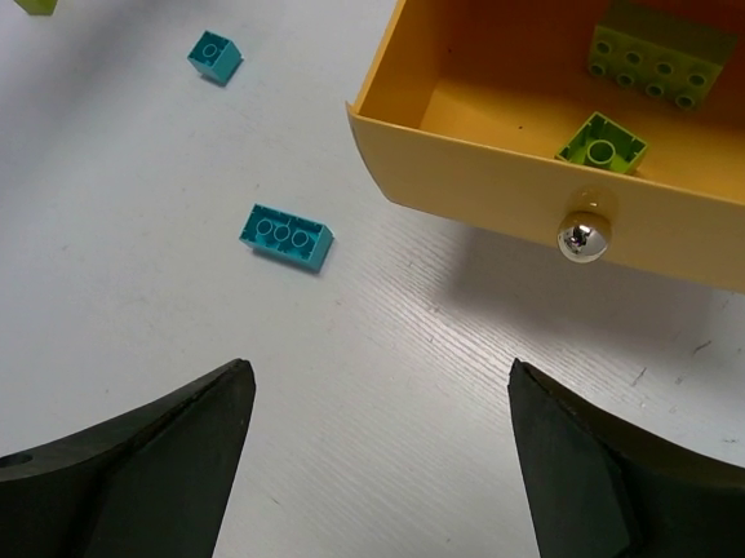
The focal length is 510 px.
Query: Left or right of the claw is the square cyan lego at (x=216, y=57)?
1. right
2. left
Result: 2
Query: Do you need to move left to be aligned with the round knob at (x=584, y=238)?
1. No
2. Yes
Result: 1
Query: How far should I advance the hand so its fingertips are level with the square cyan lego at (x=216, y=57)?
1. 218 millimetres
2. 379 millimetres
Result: 2
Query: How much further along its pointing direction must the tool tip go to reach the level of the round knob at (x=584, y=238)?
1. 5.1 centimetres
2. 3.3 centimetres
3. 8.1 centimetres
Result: 3
